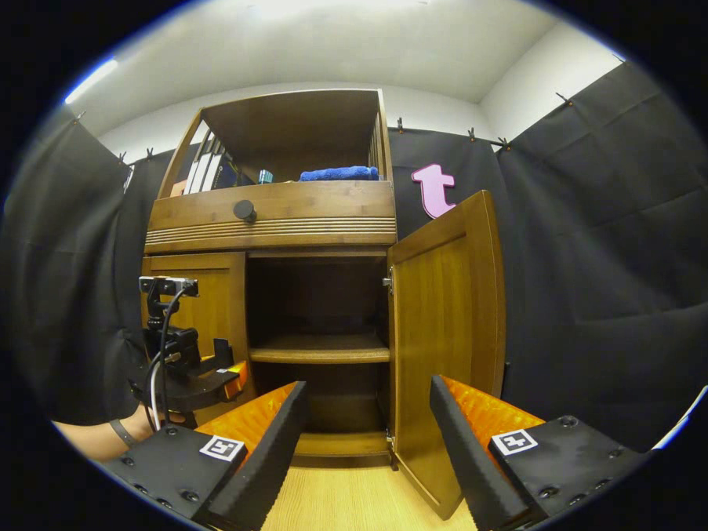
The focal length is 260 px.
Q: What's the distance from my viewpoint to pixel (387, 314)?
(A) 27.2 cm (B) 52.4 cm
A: B
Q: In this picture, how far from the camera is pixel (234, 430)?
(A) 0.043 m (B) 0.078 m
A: B
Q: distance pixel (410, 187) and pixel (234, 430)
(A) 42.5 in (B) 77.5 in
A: A
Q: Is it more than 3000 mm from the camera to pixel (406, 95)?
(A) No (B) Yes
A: A
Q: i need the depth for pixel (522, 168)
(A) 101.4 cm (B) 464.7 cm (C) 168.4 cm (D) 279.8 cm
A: A
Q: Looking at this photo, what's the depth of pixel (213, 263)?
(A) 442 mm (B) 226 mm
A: A
